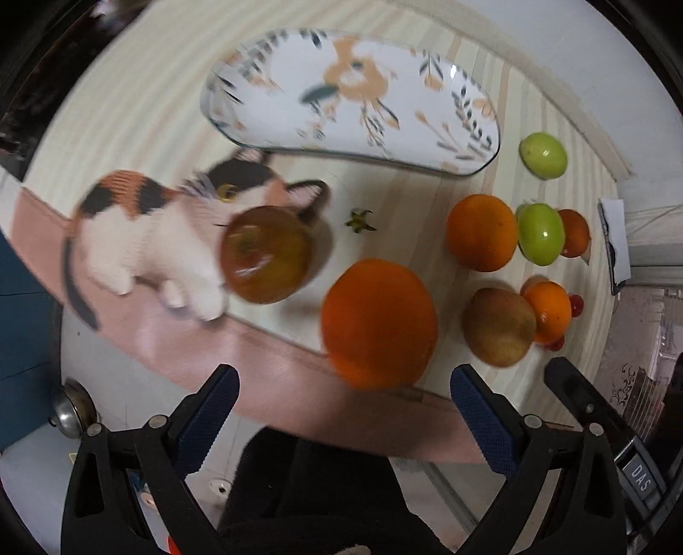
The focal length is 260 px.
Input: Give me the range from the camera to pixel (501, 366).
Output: About 16.6 centimeters.
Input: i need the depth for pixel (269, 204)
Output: About 18.0 centimeters.
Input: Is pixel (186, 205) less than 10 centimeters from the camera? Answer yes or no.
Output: No.
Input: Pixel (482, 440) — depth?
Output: About 7.4 centimeters.
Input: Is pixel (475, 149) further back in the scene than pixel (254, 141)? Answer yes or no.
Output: Yes.
